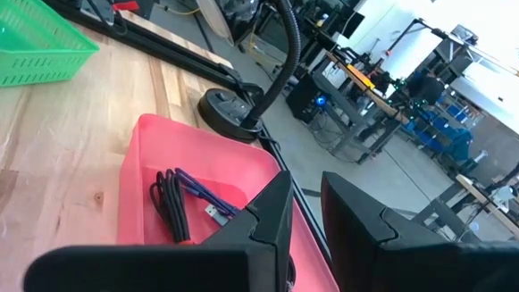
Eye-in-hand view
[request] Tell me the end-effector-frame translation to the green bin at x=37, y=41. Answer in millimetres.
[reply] Left 334 millimetres, up 41 millimetres, forward 297 millimetres.
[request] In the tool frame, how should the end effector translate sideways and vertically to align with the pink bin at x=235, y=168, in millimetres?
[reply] Left 80 millimetres, down 127 millimetres.
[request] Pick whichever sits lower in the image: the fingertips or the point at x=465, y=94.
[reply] The fingertips.
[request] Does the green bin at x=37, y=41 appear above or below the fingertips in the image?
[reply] Above.
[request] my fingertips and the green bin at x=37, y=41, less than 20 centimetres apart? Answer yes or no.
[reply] No.
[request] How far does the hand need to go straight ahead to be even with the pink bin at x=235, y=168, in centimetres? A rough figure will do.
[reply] ~27 centimetres.
